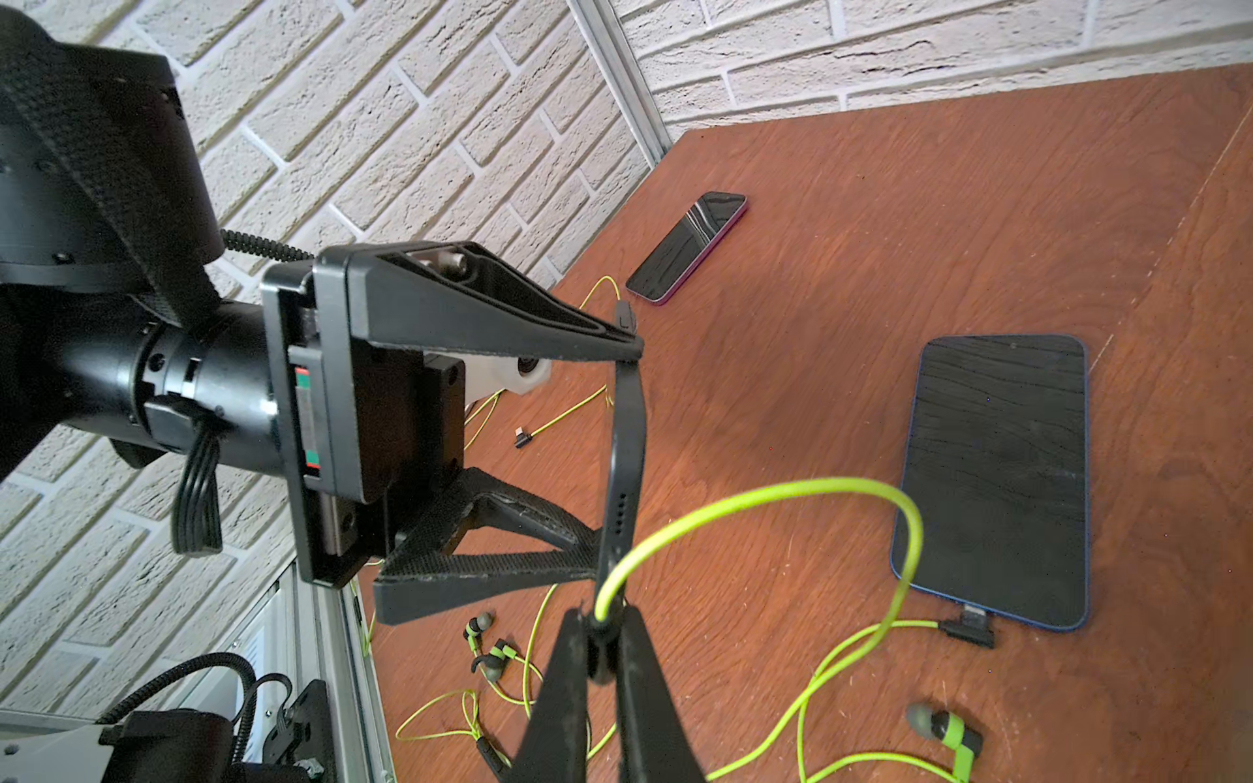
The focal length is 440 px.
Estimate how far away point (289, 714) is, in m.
0.398
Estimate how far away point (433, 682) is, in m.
0.349
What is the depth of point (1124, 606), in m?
0.180
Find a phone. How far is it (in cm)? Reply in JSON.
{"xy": [672, 262], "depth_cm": 46.5}
